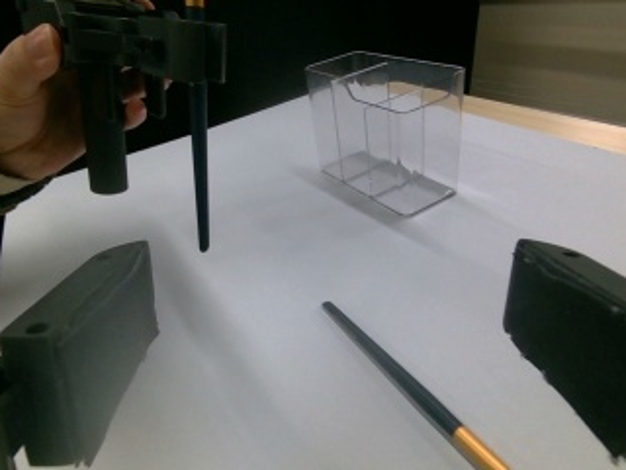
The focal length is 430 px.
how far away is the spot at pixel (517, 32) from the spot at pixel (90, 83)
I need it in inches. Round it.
approximately 61 in
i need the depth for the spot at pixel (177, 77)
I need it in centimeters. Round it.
approximately 17 cm
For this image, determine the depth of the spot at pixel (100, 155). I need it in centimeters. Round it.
approximately 25 cm
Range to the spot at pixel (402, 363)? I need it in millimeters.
approximately 226 mm
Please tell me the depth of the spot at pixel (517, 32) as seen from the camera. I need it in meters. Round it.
approximately 1.43 m
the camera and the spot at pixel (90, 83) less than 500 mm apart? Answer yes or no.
yes
